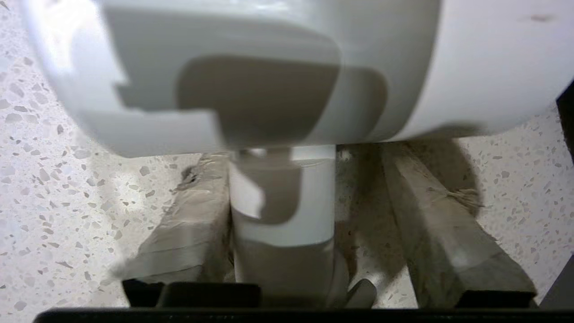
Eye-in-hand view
Which is closest to the camera between point <29, 290> and point <503, 203>?
point <29, 290>
Need to know if point <30, 174> is further from the camera than point <558, 293>.
No.
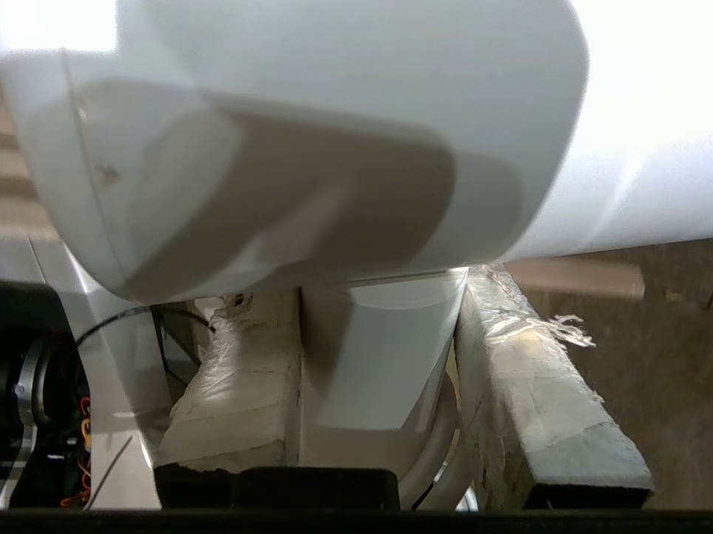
Which is closest to the camera between point <622, 339> and point <105, 399>?
point <622, 339>
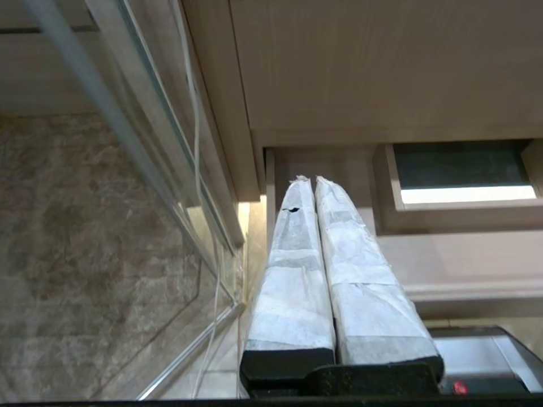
Which is closest to the camera between point <452, 44> and point <541, 98>?
point <452, 44>
